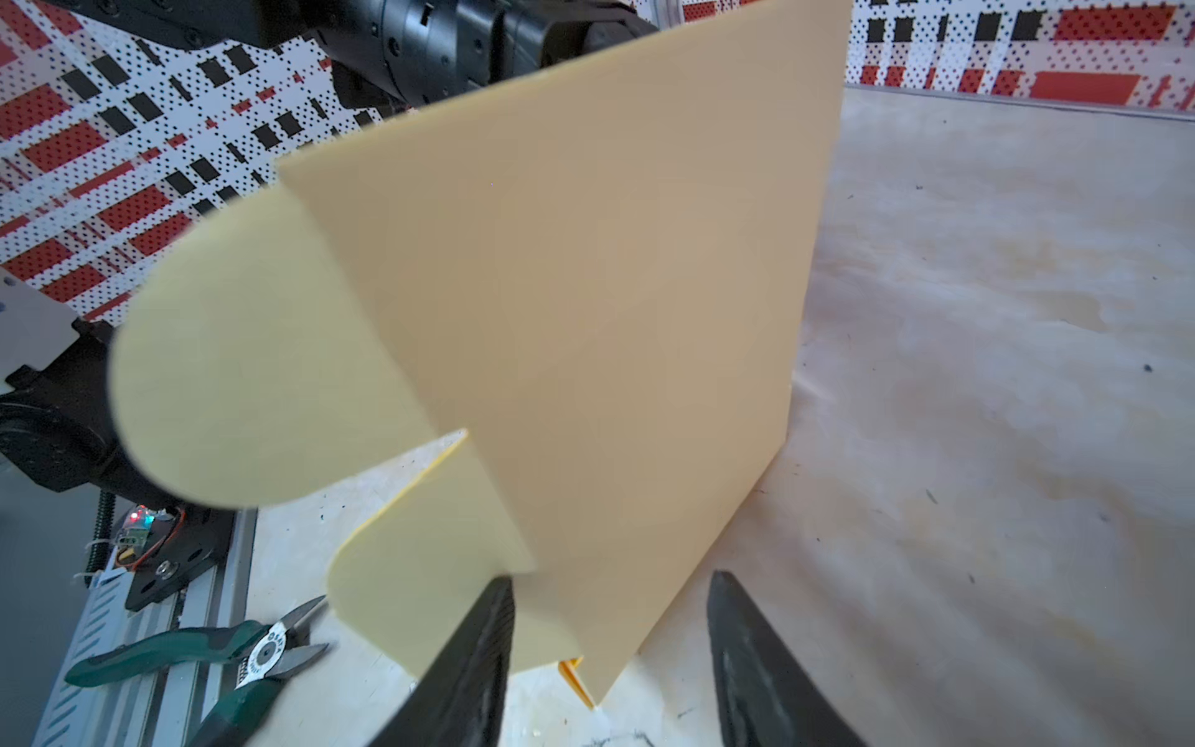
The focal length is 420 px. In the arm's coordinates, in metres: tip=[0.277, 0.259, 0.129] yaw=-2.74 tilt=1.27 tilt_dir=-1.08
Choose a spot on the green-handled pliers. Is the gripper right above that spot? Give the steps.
Green-handled pliers: pixel (251, 644)
Spot straight below the gripper: (684, 701)
Error right in the image ≈ -0.251 m
Error up in the image ≈ 0.037 m
Image right, in the arm's axes = (cos(yaw), sin(yaw)) = (cos(-2.74), sin(-2.74)) = (-0.920, -0.391)
Image up, in the arm's axes = (-sin(yaw), cos(yaw)) = (0.391, -0.920)
Move = error right × image right + error up × image up = -0.251 × (-0.920, -0.391) + 0.037 × (0.391, -0.920) = (0.245, 0.064) m
Goal = tip + move = (0.277, 0.259) + (0.245, 0.064) = (0.522, 0.323) m
Distance to move = √(0.245² + 0.064²) = 0.253 m
Lined up (within 0.02 m)? 0.253 ≥ 0.02, so no
